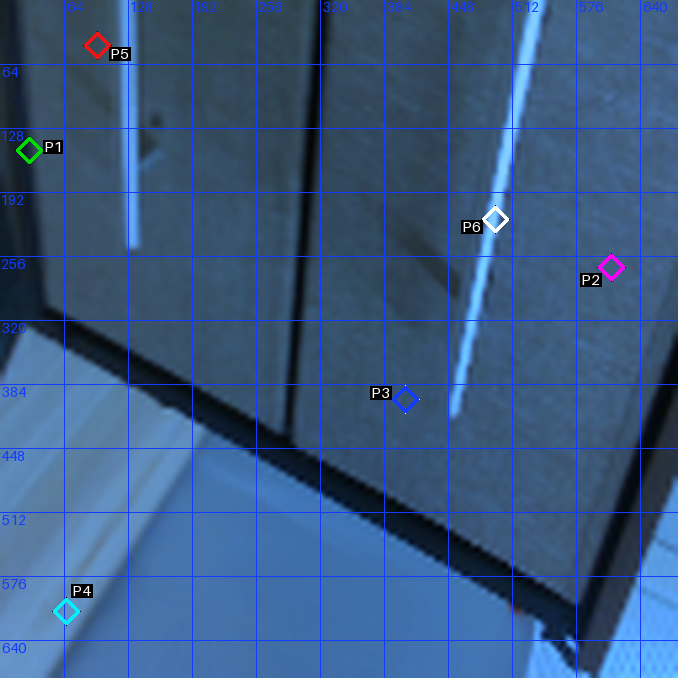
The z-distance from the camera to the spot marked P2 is 34.9 centimetres.
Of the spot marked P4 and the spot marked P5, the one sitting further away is the spot marked P4.
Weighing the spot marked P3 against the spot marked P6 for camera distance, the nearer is the spot marked P6.
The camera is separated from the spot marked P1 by 46.2 centimetres.
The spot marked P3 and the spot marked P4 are 45.1 centimetres apart.
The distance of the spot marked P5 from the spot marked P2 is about 32.3 centimetres.
